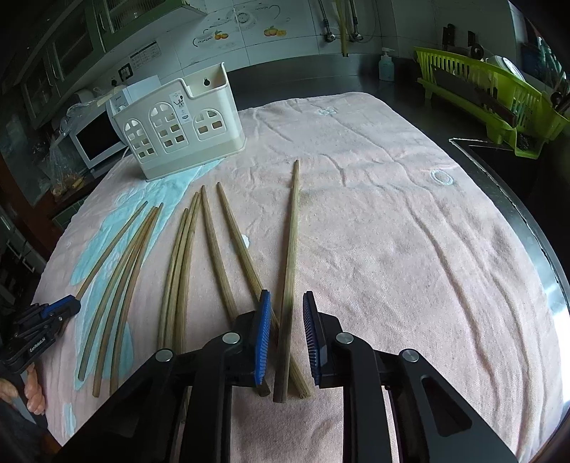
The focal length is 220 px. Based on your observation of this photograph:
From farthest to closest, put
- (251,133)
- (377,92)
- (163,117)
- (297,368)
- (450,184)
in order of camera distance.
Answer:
(377,92), (251,133), (163,117), (450,184), (297,368)

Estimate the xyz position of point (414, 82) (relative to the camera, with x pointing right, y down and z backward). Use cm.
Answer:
(53.0, -65.3, -59.5)

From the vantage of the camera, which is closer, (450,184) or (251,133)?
(450,184)

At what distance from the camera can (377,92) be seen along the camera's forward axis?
52.7cm

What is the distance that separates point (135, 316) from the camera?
15.9 centimetres

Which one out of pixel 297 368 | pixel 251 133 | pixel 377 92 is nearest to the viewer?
pixel 297 368

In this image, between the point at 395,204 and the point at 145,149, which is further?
the point at 145,149

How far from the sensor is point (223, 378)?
0.058 meters

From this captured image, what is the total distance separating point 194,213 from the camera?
0.226 meters

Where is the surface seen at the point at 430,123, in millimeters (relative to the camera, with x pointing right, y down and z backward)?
(313, -255, -340)

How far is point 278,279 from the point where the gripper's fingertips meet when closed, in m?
0.031

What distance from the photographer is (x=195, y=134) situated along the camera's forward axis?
0.912 ft

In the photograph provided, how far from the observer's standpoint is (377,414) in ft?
0.134

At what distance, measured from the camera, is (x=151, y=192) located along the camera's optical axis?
29.7cm

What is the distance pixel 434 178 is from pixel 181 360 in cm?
26.7

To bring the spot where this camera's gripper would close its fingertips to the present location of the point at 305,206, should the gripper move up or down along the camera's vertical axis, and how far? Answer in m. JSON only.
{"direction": "up", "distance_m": 0.069}

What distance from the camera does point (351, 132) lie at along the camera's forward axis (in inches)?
11.43

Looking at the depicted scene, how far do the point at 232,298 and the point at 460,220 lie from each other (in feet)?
0.691

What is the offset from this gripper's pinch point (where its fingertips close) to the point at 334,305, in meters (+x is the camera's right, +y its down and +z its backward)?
(0.032, 0.004, -0.008)

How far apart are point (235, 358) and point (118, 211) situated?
1.149 ft

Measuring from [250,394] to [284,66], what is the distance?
44.81 inches

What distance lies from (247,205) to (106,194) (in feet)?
1.303

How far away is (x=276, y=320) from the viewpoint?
0.136 m

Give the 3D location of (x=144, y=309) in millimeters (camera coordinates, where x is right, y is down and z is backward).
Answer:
(-127, 61, -162)

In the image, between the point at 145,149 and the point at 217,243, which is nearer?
the point at 217,243

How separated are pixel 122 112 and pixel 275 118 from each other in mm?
290

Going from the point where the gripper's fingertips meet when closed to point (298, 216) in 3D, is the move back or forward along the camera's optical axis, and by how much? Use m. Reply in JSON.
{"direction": "forward", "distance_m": 0.065}
